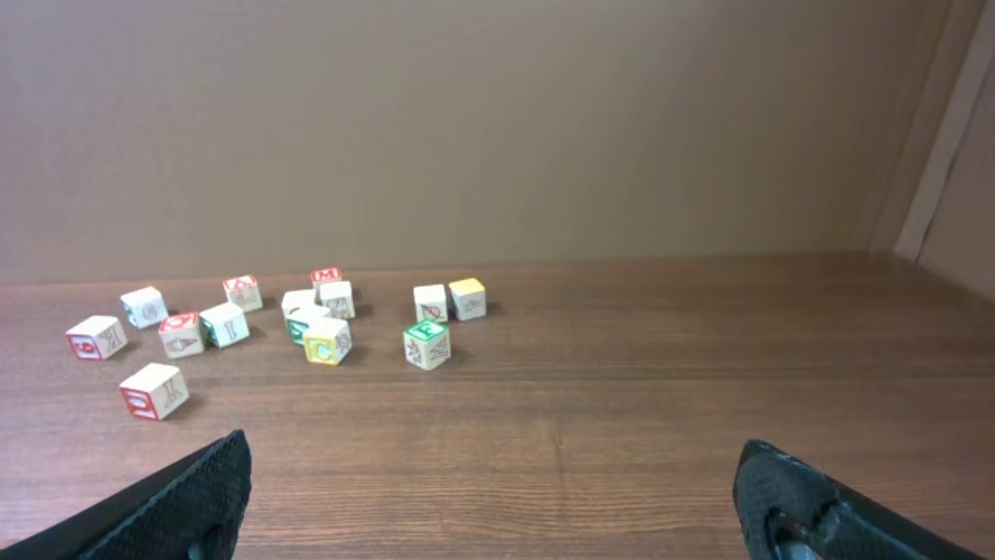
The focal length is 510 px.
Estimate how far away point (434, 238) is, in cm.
62.5
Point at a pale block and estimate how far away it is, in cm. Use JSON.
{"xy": [143, 302], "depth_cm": 51.3}
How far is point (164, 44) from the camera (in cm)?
52.1
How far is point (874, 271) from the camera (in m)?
0.598
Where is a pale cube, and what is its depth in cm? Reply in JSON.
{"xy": [426, 336], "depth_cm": 43.3}
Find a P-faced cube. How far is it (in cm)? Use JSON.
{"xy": [98, 339], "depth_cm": 46.2}
